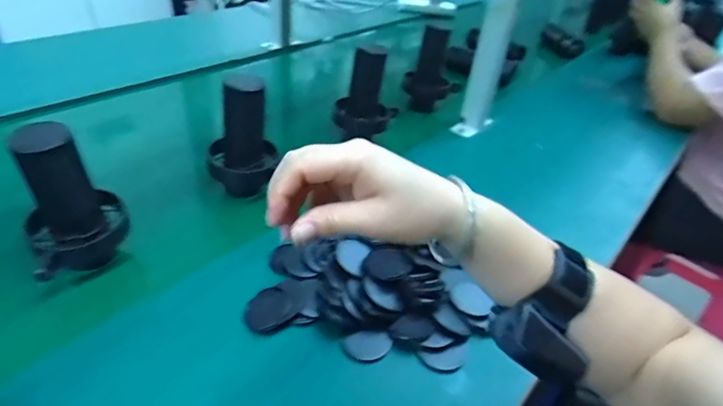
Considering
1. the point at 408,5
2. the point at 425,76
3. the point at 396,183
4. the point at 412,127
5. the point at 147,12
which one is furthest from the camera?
the point at 147,12

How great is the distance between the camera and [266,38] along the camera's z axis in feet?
3.885

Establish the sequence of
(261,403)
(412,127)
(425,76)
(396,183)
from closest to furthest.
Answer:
(396,183) → (261,403) → (425,76) → (412,127)

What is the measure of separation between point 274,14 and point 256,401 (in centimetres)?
95.5

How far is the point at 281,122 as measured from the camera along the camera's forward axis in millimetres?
1301

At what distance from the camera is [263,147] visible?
0.649m

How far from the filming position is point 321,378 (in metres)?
0.480

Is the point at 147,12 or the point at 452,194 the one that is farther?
the point at 147,12

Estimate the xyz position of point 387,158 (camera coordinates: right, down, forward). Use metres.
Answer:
(0.017, -0.028, 0.292)

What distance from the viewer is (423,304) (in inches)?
18.67

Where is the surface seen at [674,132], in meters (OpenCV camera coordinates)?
(0.705, -0.158, 1.036)

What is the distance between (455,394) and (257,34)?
1.102 metres

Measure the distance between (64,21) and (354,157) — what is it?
180.3 cm

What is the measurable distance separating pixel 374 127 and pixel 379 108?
0.110 feet

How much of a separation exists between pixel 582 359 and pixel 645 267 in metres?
1.409

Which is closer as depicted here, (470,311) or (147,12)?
(470,311)

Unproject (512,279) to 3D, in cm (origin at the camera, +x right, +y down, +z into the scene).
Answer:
(10.4, 5.3, 31.6)

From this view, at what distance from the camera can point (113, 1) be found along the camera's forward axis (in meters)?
1.951

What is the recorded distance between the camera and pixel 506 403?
432 millimetres

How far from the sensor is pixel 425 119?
0.994m

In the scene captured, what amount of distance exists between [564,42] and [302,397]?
4.352 ft

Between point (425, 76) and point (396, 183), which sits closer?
point (396, 183)

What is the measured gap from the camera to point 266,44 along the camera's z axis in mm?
1151
